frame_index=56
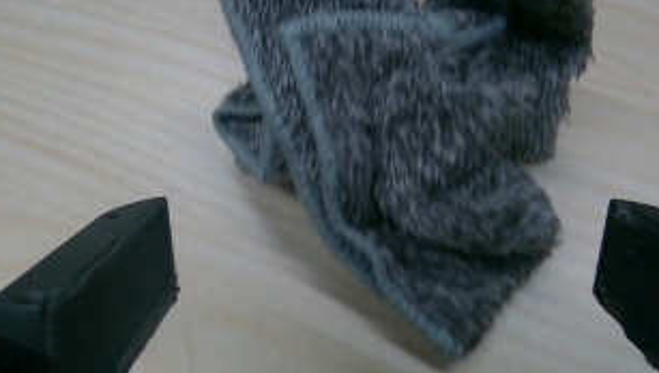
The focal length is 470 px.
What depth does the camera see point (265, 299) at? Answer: 16.2 centimeters
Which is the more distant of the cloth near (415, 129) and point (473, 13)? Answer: point (473, 13)
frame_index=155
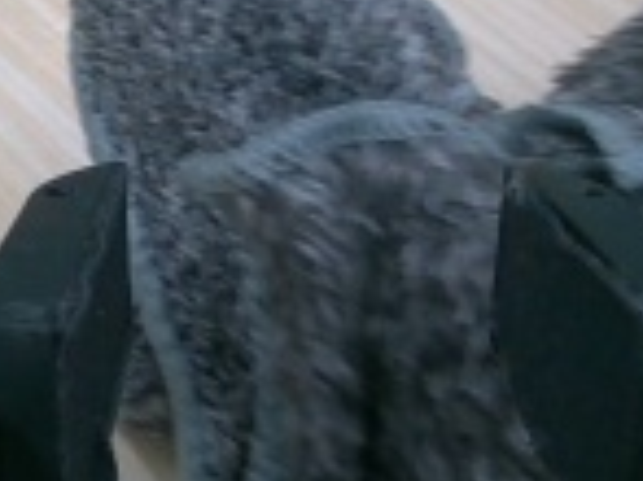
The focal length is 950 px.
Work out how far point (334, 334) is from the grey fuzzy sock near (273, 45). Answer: 4.8 centimeters
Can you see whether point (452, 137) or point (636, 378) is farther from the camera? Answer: point (452, 137)
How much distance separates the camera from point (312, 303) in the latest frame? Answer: 10.6 centimeters
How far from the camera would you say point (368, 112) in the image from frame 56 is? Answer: 14.3 centimeters
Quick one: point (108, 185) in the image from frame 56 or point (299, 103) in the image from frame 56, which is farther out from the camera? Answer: point (108, 185) in the image from frame 56
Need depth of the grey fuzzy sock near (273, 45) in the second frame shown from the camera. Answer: 13.4 centimeters
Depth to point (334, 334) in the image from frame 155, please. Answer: 10.6 centimeters
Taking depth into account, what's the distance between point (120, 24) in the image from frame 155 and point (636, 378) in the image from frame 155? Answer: 9.7 centimeters
